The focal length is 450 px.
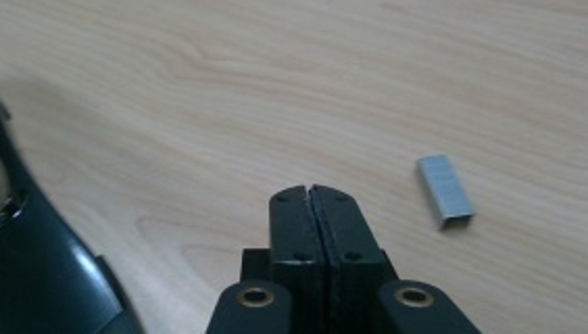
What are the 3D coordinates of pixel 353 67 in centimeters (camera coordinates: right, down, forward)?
(3.4, -5.8, 27.2)

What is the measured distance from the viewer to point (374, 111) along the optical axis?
0.801 feet

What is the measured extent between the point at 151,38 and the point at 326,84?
129mm

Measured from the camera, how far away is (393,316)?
0.065 meters

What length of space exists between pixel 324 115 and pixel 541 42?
0.141 m

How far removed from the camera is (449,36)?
0.288 m

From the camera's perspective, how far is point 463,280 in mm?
175

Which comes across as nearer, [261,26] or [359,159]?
[359,159]

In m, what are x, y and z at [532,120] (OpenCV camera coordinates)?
(0.119, -0.023, 0.234)

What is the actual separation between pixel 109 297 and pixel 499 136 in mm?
191

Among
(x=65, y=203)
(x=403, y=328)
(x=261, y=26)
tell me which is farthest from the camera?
(x=261, y=26)

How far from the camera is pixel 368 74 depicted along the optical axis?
0.875 feet

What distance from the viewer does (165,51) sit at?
0.968ft

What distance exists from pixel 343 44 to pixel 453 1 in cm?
8.8

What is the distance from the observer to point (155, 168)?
22.5 cm

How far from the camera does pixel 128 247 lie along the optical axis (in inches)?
7.59

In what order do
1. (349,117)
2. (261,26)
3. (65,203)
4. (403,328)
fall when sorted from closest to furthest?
(403,328)
(65,203)
(349,117)
(261,26)

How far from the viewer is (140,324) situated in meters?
0.168

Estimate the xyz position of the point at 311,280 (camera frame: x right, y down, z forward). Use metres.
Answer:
(0.003, 0.019, 0.076)

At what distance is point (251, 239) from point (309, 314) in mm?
118

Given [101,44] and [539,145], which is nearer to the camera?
[539,145]

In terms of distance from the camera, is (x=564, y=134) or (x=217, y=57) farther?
(x=217, y=57)

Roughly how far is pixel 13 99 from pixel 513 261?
285mm
